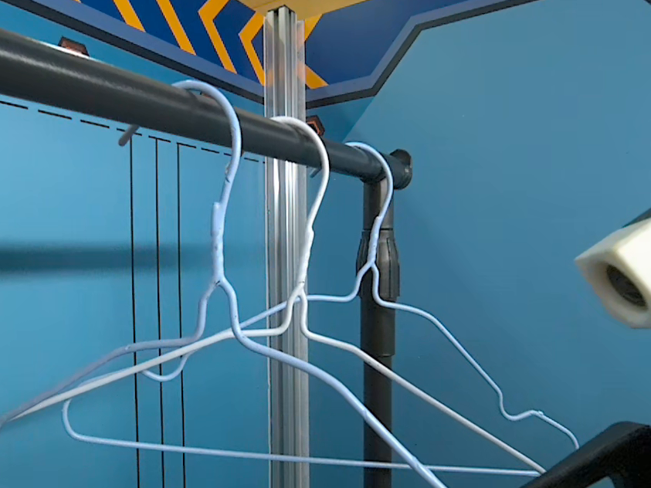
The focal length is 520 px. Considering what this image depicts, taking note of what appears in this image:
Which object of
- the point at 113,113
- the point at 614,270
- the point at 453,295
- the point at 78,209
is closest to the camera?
the point at 113,113

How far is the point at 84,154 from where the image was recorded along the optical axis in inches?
18.20

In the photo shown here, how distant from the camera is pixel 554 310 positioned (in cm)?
61.6

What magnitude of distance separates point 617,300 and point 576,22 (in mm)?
478

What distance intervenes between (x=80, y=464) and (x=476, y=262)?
1.585ft

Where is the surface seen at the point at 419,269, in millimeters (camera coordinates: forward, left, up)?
(681, -111, -33)

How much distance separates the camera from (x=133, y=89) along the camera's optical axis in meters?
0.19

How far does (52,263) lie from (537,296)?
0.51 meters

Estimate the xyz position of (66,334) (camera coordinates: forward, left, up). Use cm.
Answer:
(43.8, 23.8, -7.8)

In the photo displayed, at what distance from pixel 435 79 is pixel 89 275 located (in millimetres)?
465

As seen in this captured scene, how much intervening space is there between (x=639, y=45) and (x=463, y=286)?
0.28 meters

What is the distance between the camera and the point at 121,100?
0.19 meters

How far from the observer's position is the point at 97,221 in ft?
1.56

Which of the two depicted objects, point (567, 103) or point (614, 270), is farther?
point (567, 103)

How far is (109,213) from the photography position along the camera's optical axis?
0.49 metres

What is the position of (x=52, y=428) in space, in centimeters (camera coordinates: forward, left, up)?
(42.2, 24.5, -15.4)

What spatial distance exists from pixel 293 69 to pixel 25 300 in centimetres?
48.2

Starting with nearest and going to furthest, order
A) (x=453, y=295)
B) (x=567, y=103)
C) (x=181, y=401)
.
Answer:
(x=181, y=401), (x=567, y=103), (x=453, y=295)

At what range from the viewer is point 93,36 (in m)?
0.48

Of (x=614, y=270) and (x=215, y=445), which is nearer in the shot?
(x=614, y=270)

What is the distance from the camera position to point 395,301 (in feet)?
1.34

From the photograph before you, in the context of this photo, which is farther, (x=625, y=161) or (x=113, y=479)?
(x=625, y=161)

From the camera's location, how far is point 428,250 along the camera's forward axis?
2.220 ft
